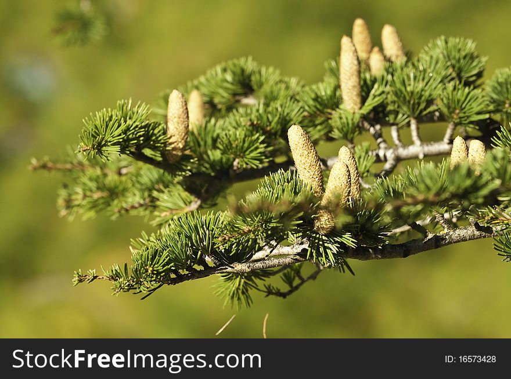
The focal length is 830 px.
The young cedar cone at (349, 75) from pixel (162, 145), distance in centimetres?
11.9
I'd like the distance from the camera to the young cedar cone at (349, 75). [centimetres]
48.4
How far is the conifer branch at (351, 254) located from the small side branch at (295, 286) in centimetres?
9.3
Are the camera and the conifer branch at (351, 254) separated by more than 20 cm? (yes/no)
yes
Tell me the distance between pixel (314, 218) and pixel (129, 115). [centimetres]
12.3
